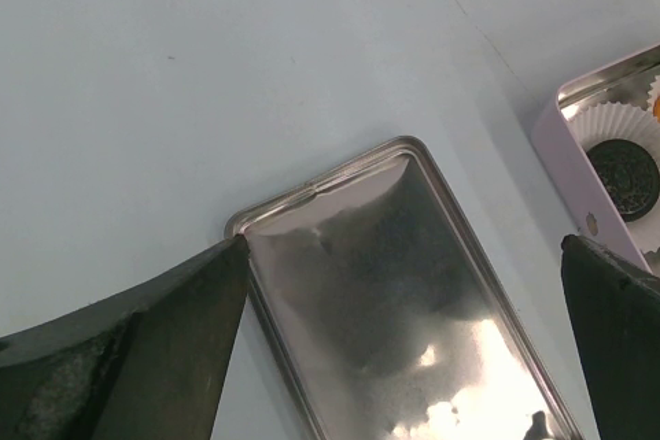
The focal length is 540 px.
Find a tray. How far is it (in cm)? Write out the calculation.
Position in the image: (430, 406)
Edge pixels: (295, 399), (506, 298)
Size in the image = √((506 − 295)² + (399 − 298)²) = 234 px
Real size ≈ 12.1 cm
Depth = focal length × real size / size in the image = 540 × 12.1 / 234 = 27.9 cm
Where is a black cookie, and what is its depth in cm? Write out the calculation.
Position in the image: (629, 173)
Edge pixels: (610, 140), (650, 210)
Size in the image = √((650 − 610)² + (210 − 140)²) = 81 px
Real size ≈ 4.4 cm
Depth = focal length × real size / size in the image = 540 × 4.4 / 81 = 29.3 cm
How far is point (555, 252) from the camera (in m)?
0.296
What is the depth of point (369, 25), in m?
0.328
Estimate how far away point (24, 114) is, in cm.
30.4
